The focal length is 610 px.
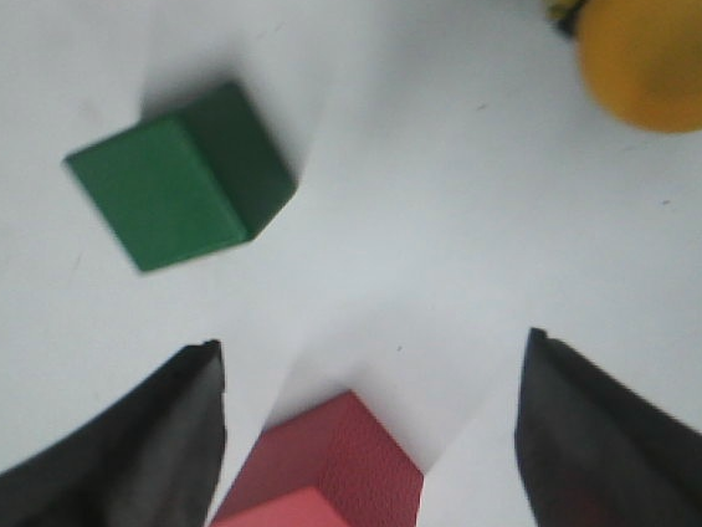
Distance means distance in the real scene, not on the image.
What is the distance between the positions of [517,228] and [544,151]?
0.100 feet

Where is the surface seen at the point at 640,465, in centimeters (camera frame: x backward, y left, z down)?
(-7.6, -3.6, 2.5)

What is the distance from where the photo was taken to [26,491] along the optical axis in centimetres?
6.9

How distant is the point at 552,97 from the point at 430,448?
164 millimetres

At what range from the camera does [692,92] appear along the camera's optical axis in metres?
0.131

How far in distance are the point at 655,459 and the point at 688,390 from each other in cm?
18.5

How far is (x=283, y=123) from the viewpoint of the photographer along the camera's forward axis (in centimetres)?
23.0

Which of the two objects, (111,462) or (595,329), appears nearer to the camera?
(111,462)

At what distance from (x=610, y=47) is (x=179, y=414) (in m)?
0.117

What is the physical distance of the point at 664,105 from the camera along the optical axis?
0.134 meters

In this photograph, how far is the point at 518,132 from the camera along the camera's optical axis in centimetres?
20.8

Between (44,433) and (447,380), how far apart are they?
24.3cm

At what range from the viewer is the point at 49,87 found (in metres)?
0.254

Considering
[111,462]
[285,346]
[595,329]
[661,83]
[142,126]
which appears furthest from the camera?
[285,346]

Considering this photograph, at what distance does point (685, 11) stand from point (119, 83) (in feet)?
0.658

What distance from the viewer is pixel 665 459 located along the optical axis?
0.074 m

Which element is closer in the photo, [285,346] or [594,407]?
[594,407]

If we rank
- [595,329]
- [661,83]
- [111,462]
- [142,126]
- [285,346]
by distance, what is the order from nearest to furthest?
[111,462] → [661,83] → [142,126] → [595,329] → [285,346]

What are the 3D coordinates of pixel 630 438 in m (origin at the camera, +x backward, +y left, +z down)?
(-0.079, -0.036, 0.023)

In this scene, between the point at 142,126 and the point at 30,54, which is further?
the point at 30,54

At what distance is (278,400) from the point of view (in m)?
0.293

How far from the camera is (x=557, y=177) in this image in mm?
211

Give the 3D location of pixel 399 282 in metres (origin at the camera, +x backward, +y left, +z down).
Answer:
(-0.248, -0.020, 0.008)
